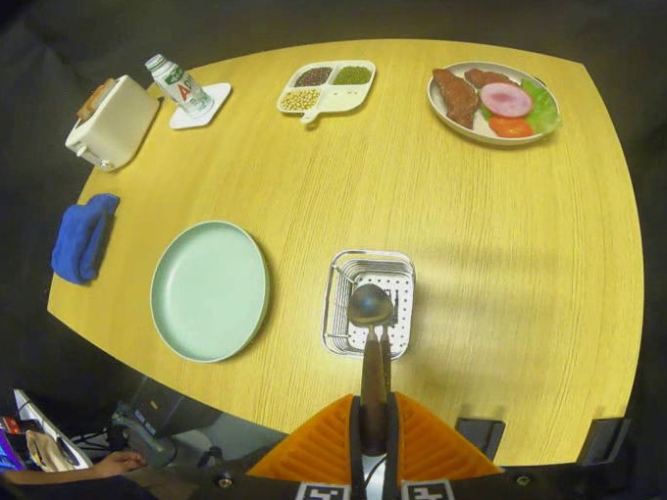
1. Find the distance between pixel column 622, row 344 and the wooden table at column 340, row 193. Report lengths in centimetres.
About 42.7 cm
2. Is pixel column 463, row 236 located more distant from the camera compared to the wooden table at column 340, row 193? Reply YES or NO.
NO
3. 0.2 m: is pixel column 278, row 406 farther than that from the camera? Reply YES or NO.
YES
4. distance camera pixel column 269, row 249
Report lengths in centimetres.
About 43.2 cm
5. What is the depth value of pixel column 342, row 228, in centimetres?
About 41.1 cm
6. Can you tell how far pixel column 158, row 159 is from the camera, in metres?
About 0.587 m
